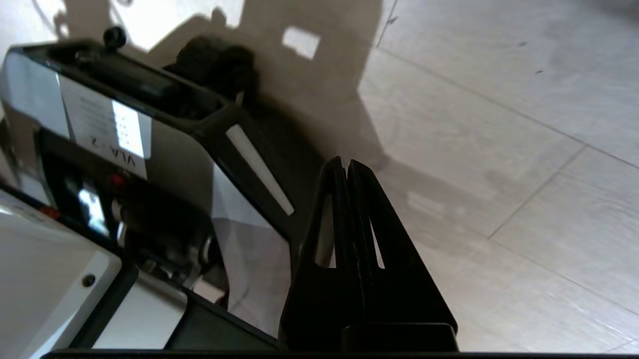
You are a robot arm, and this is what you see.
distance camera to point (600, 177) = 41.1 cm
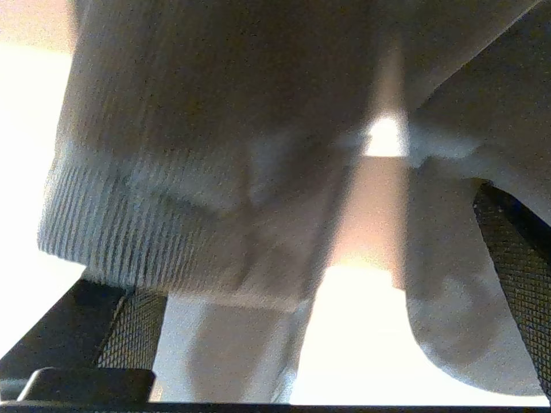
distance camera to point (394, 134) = 12.4 cm
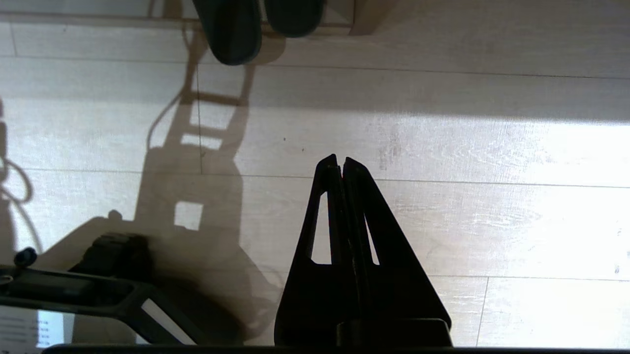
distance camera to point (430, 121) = 57.1 cm
